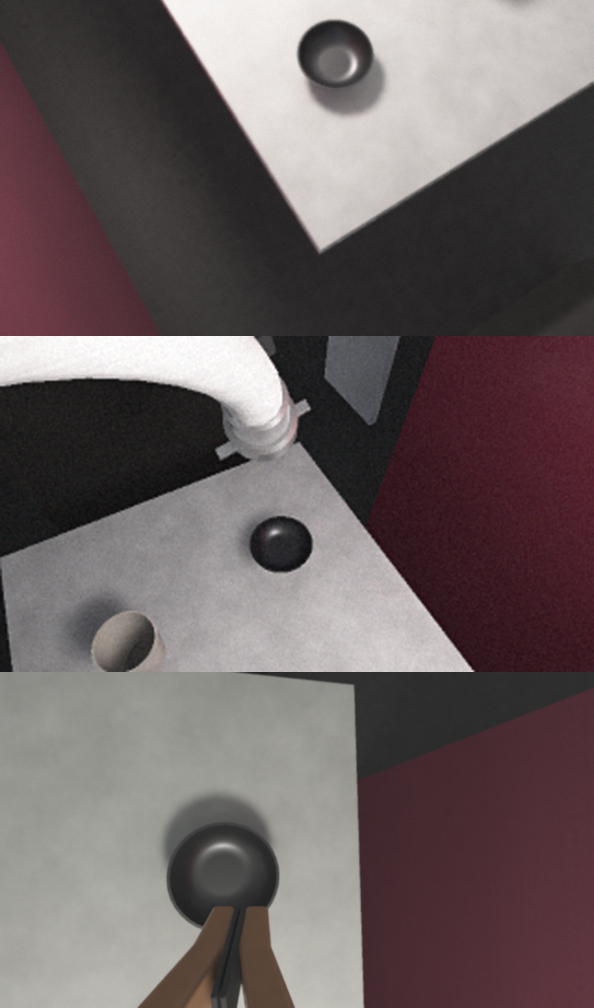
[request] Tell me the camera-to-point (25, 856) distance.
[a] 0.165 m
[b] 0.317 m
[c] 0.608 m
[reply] b
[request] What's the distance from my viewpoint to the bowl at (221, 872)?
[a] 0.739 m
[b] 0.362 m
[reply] b
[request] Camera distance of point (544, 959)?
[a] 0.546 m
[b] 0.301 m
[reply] a
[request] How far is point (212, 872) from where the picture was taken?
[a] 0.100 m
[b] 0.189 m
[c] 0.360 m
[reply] c
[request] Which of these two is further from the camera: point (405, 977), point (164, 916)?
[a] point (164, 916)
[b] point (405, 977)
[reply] b
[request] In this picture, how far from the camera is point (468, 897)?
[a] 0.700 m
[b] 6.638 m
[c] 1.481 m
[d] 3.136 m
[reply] a
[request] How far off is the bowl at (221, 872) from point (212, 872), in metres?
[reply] 0.010 m
